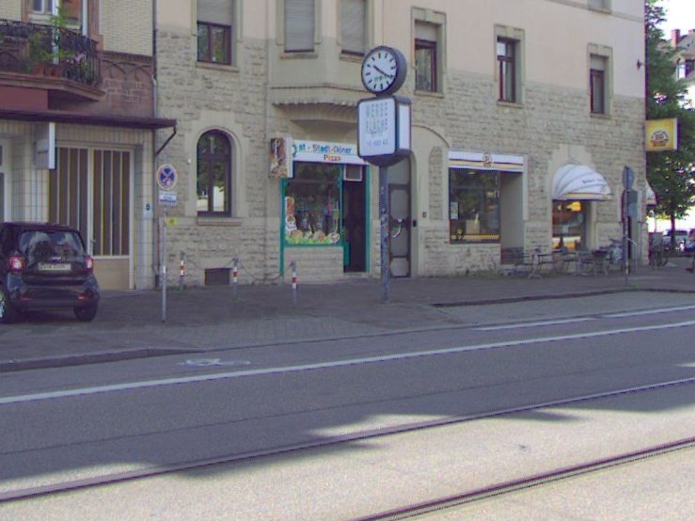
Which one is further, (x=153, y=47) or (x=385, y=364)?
(x=153, y=47)

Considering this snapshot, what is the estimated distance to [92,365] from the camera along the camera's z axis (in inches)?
406

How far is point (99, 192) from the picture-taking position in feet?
65.2

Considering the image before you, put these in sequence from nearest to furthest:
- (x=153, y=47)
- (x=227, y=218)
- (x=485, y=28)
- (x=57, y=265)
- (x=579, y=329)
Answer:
(x=57, y=265)
(x=579, y=329)
(x=153, y=47)
(x=227, y=218)
(x=485, y=28)

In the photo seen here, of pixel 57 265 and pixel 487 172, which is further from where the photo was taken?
pixel 487 172

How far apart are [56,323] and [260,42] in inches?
452

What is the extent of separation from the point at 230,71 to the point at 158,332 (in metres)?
10.1

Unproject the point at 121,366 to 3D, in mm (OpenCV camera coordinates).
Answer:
(-2537, 1159, 10267)

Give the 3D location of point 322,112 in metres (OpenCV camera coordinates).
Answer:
(-0.67, -3.58, 23.49)

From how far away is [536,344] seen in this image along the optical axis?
13.1 metres

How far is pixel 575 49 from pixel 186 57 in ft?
53.5

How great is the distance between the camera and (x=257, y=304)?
17249 mm

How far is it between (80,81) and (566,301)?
1148cm

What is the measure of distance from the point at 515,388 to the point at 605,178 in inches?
1037

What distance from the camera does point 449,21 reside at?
28.1 meters

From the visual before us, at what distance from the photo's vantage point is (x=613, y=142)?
3452 cm

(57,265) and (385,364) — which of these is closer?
(385,364)

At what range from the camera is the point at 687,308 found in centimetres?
2010

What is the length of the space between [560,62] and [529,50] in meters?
1.80

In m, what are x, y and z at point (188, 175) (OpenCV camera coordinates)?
(-3.67, -1.89, 21.30)

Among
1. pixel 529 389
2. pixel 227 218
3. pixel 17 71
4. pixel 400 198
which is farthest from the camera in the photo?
pixel 400 198

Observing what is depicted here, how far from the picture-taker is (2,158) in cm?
1847

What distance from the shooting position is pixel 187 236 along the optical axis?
21.3m
